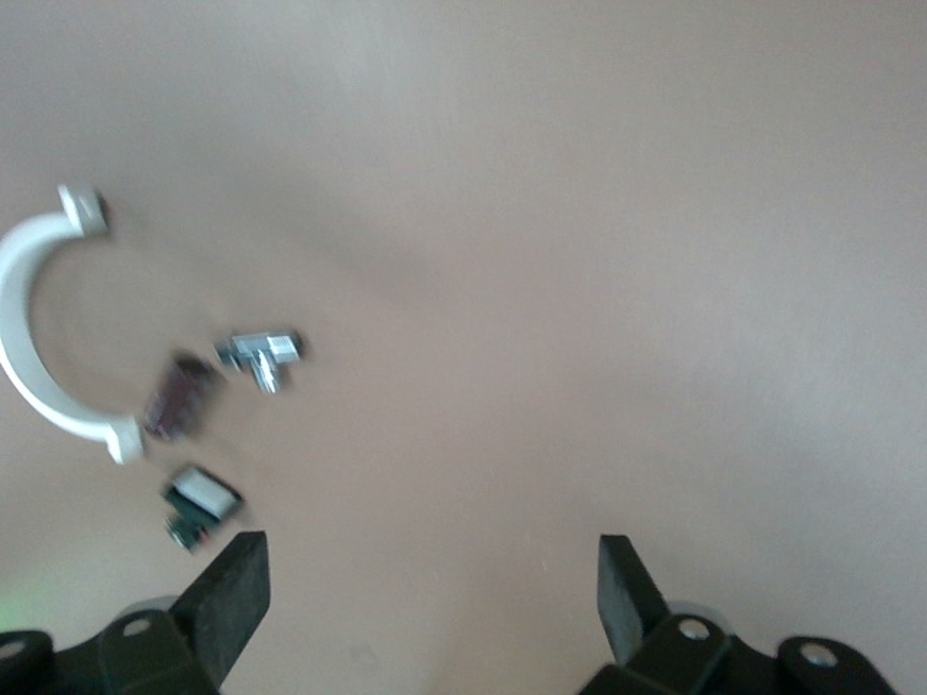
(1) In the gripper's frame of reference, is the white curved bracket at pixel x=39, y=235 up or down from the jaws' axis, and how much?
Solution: up 12.6 cm
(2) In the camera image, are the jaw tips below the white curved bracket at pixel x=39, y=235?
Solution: yes
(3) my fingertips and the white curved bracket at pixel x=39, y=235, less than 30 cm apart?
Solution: no
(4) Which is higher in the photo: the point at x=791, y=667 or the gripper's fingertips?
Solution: the gripper's fingertips
